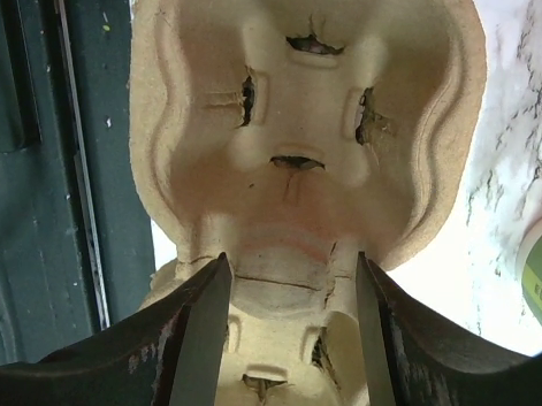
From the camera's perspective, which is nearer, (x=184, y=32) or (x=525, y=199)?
(x=184, y=32)

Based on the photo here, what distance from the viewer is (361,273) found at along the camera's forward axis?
0.421 ft

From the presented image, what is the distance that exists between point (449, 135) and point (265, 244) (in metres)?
0.067

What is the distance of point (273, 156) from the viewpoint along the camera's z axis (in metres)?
0.178

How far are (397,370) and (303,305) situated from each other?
0.080 m

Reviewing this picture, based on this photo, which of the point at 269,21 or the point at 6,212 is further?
the point at 6,212

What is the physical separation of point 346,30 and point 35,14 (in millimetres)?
143

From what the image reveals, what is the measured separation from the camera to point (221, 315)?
0.134 metres

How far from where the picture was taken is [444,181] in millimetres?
132

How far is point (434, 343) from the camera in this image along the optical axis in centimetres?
7.6

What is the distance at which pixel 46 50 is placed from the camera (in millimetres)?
208

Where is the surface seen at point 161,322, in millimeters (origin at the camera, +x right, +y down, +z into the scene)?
(-22, 24, 93)

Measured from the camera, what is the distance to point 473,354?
6.7 centimetres

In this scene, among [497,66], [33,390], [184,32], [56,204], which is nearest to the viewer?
[33,390]

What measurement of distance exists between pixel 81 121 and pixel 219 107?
9.4cm

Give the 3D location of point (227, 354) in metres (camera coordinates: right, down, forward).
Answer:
(-0.020, 0.072, 0.215)

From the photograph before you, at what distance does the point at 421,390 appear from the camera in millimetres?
61

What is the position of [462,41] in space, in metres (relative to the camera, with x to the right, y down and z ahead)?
(0.050, -0.042, 0.114)

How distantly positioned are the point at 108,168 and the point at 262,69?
3.92 inches

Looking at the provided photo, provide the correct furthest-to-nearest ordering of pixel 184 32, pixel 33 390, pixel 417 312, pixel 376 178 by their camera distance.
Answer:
pixel 376 178
pixel 184 32
pixel 417 312
pixel 33 390

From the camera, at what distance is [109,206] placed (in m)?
0.230

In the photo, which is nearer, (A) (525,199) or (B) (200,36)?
(B) (200,36)

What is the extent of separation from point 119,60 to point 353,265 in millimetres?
139
